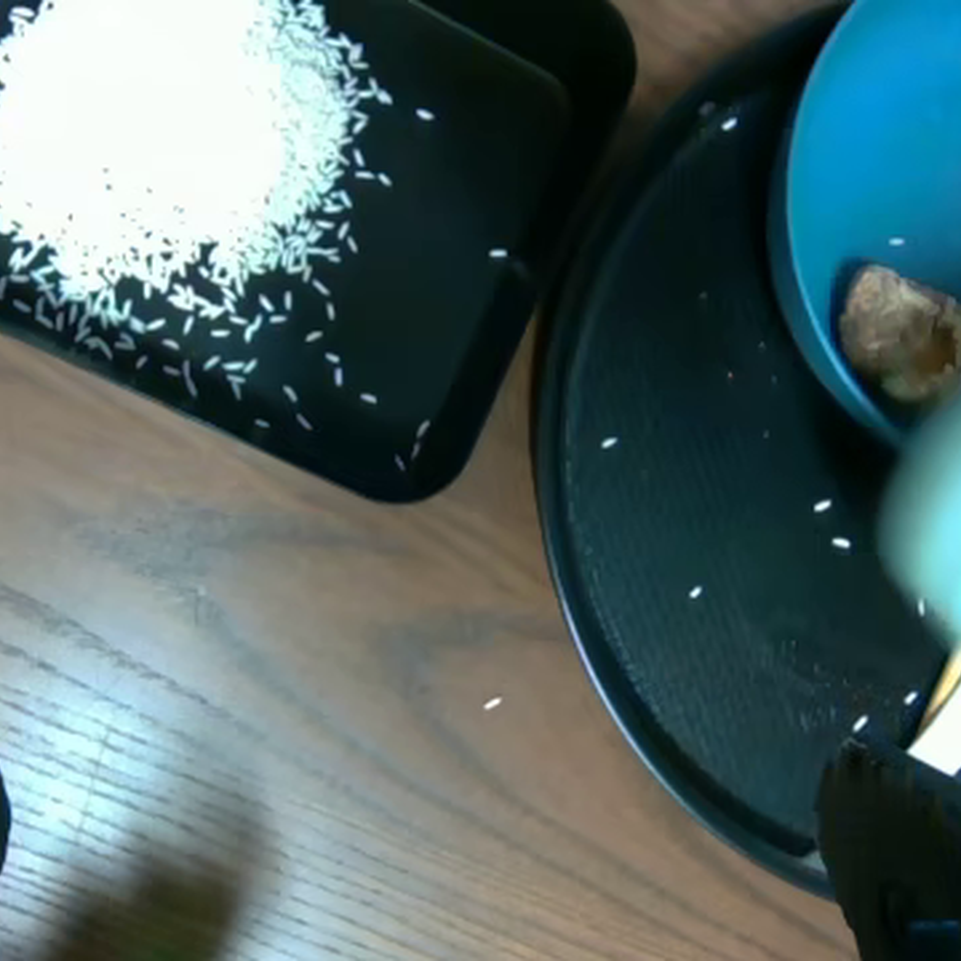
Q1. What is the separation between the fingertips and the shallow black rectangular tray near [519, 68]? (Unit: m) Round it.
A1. 0.30m in a straight line.

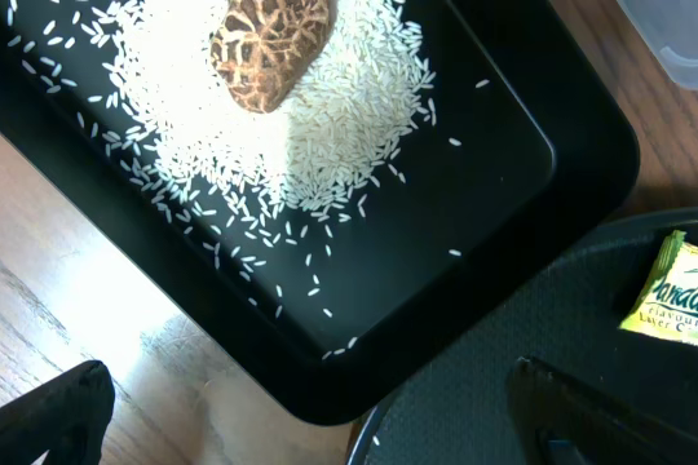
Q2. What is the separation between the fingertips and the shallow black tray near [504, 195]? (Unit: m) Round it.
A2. 0.16m in a straight line.

